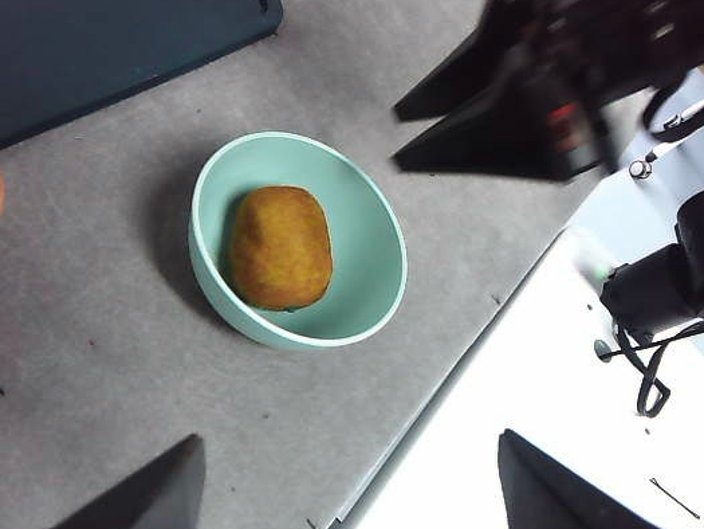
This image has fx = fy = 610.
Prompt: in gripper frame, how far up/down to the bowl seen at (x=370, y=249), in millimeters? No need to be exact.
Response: 25 down

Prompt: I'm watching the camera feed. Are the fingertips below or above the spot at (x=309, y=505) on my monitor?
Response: Above

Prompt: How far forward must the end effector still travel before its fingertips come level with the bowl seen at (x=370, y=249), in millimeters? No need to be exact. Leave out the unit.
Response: 243

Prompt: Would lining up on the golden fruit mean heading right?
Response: Nope

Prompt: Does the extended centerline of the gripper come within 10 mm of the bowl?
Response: Nope

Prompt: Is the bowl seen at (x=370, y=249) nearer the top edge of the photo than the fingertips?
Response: Yep

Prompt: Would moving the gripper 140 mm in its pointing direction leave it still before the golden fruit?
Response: Yep

